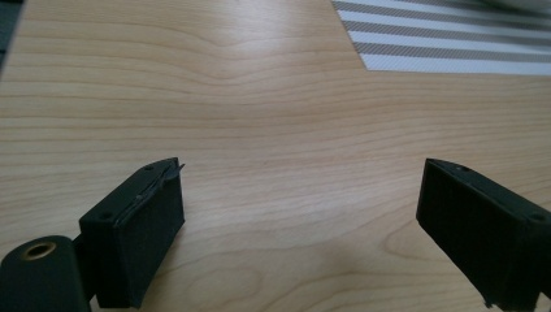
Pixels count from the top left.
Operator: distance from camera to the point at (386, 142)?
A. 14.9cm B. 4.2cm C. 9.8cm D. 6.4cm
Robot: A
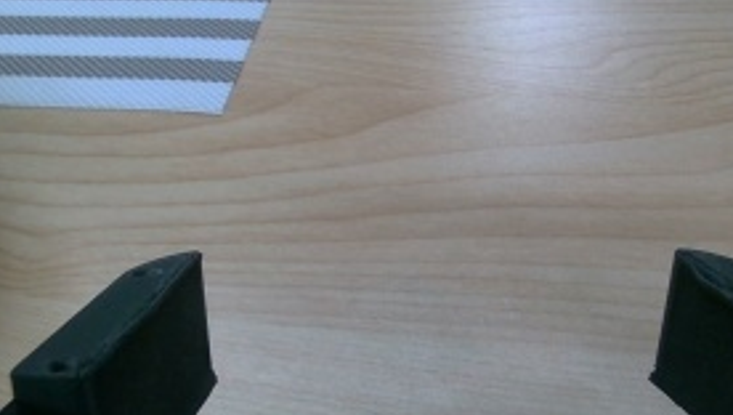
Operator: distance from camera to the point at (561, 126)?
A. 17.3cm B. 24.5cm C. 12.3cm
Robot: A
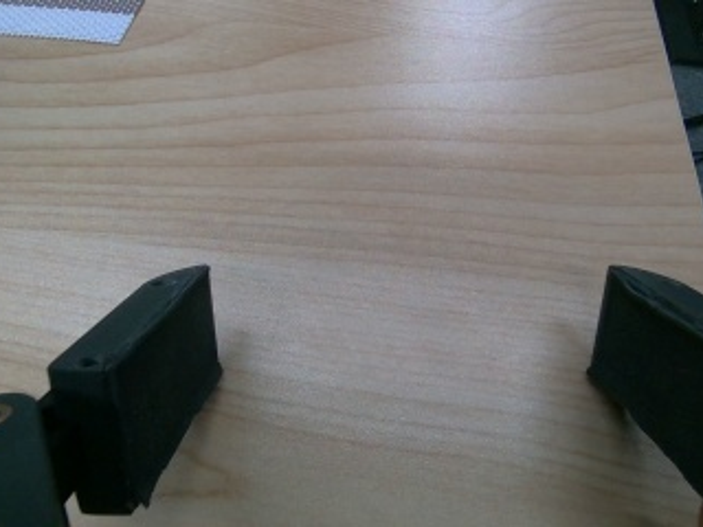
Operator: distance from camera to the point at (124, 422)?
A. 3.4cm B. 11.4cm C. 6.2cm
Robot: C
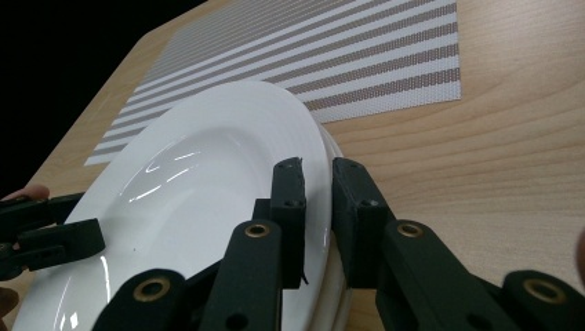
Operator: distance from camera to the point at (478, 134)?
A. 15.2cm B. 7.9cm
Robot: A
